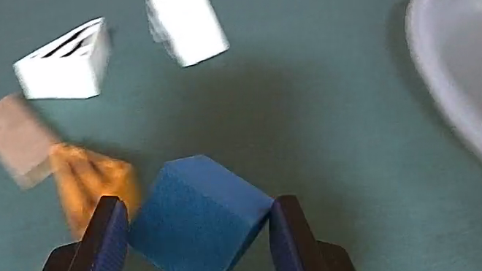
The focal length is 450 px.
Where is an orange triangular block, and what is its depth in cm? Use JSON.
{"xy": [83, 174], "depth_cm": 19.0}
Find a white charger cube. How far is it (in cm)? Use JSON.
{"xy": [181, 16], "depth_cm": 28.5}
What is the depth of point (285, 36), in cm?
30.3
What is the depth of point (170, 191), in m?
0.12
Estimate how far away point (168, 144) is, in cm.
23.9
